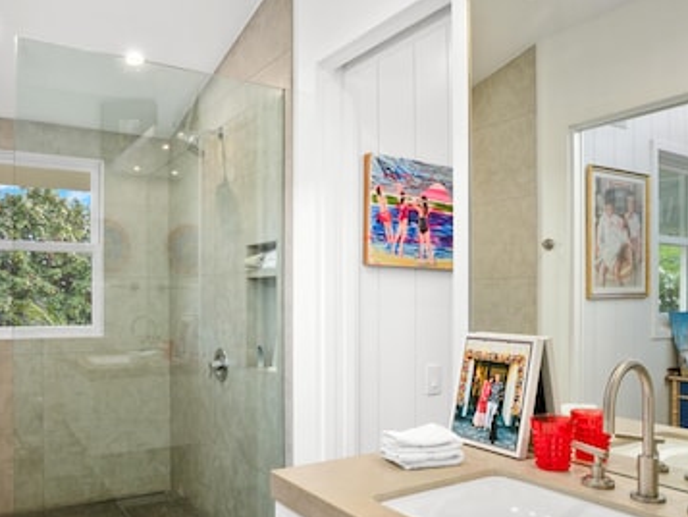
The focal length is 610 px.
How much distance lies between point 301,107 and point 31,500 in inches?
70.6

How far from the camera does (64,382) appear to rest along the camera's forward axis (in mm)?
2160

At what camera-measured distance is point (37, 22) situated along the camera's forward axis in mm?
2618

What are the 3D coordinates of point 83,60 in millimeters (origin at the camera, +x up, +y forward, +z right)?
(717, 2179, -950)

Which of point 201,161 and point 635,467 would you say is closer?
point 635,467

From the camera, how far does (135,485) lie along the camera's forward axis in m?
2.29

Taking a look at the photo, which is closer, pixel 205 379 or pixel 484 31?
pixel 484 31

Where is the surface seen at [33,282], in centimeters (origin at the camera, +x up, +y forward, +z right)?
(-9, 217, -115)

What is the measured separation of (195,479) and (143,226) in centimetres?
106

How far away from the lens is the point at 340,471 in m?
1.34

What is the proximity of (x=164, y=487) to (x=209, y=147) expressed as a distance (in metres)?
1.38

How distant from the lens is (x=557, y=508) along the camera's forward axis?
3.94 feet

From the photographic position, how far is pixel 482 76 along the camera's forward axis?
1.67 meters

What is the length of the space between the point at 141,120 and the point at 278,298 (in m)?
0.88

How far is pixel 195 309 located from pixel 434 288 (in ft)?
3.15

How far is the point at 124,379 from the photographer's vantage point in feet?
7.45

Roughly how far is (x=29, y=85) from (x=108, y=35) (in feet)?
2.61

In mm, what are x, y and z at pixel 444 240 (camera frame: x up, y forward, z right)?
(69, 2448, 394)

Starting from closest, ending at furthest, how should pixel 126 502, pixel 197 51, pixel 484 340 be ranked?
pixel 484 340 → pixel 126 502 → pixel 197 51

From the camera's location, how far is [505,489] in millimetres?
1299

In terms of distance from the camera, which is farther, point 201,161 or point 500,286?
point 201,161

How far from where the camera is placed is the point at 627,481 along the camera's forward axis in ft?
4.15

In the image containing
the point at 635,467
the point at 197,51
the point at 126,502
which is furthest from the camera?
the point at 197,51
